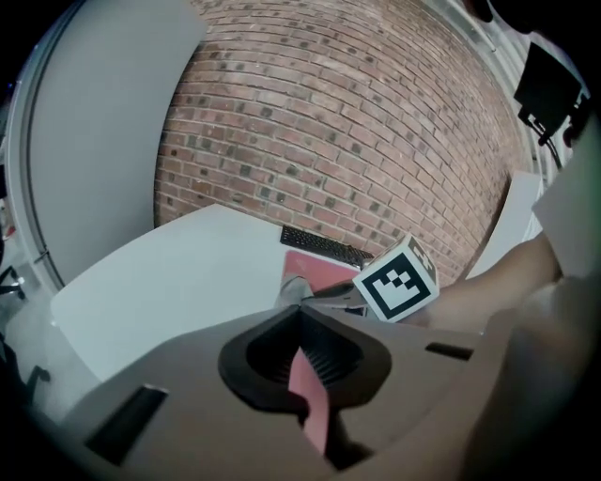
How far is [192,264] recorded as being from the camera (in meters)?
0.241

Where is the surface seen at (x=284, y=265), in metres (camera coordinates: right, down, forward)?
(-0.038, 0.073, 0.361)

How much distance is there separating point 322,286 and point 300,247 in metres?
0.162

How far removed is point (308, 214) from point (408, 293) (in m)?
0.500

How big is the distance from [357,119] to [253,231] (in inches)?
22.42

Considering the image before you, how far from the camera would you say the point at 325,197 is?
0.554 meters

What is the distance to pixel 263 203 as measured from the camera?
1.839 feet

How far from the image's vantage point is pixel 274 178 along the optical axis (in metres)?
0.522

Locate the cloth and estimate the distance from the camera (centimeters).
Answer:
[293,290], 22.7 centimeters

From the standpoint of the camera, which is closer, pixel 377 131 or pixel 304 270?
pixel 304 270

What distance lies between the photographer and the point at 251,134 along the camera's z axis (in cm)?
44.9

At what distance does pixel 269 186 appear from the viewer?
1.750ft

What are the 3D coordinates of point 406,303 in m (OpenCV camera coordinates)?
(0.104, 0.065, 0.110)

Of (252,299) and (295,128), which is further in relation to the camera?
(295,128)

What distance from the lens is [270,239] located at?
45.9 centimetres

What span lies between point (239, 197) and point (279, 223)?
19.6cm

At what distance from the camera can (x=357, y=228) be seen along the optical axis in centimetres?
61.1
